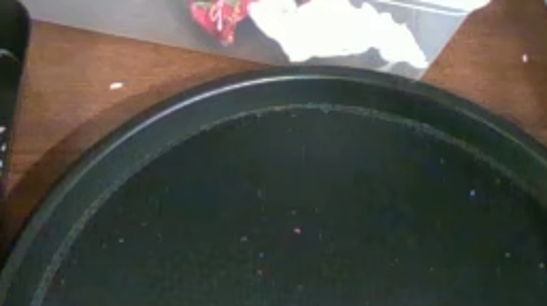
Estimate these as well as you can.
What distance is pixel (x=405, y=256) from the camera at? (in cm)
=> Around 38 centimetres.
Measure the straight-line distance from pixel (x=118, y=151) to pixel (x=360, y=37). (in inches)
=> Around 6 inches.
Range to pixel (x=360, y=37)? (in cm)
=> Around 39 centimetres.
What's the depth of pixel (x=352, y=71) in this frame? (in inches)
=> Around 16 inches.
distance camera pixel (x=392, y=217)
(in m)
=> Around 0.39 metres.
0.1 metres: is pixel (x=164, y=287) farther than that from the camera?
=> Yes.
